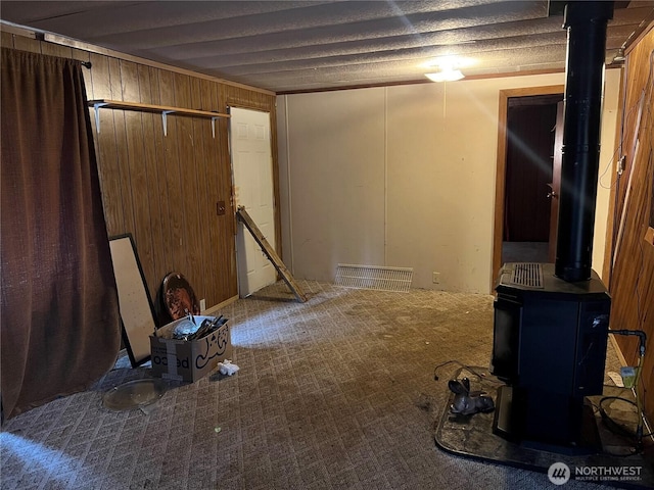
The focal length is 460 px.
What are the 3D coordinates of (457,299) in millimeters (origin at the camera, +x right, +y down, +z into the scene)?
(1266, 531, 4496)

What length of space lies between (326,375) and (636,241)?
2.09 meters

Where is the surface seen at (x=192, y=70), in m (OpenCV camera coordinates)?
(-1.11, -1.43, 3.81)

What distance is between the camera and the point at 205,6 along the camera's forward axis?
2287 millimetres

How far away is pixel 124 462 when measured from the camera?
2.13 meters

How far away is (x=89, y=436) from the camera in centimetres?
234

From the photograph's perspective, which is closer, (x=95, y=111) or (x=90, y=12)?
(x=90, y=12)

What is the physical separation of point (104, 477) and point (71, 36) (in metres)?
2.43

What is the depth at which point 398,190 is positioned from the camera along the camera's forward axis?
480 centimetres

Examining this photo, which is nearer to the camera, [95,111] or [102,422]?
[102,422]

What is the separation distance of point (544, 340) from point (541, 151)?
234 inches

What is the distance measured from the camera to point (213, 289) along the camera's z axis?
4.25 m

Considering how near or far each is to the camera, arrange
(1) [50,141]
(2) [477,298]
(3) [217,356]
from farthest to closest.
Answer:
(2) [477,298]
(3) [217,356]
(1) [50,141]

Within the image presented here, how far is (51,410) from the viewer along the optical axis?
8.47ft

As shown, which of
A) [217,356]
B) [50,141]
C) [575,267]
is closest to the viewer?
[575,267]

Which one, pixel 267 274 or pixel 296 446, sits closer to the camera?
pixel 296 446

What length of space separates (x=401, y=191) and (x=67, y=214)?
311 cm

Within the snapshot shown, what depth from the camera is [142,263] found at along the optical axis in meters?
3.42

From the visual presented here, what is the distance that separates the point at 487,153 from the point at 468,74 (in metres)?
0.75

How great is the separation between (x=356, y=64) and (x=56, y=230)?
2.50m

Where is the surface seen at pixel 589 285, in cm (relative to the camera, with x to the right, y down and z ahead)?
(116, 18, 205)

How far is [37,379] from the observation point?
2.63 metres

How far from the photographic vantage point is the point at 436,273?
4797mm
